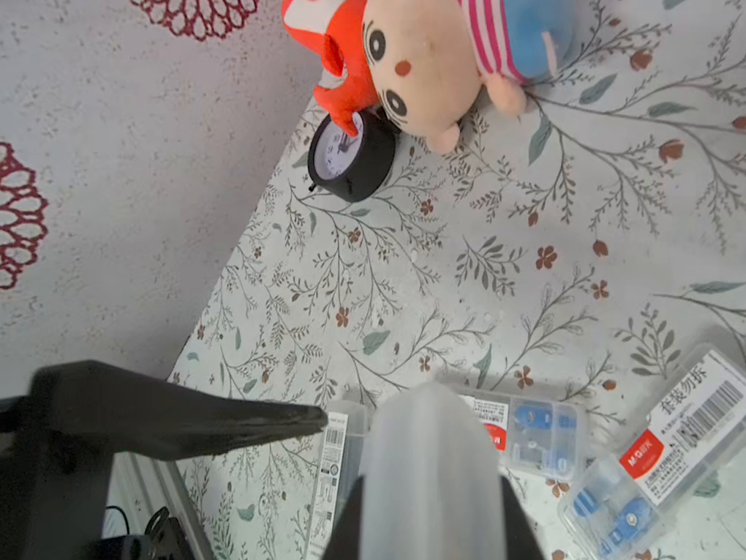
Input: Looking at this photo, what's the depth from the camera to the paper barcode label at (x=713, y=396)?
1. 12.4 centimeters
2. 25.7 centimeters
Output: 2
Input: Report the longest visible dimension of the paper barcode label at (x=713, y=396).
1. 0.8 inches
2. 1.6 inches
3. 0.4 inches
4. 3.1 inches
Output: 4
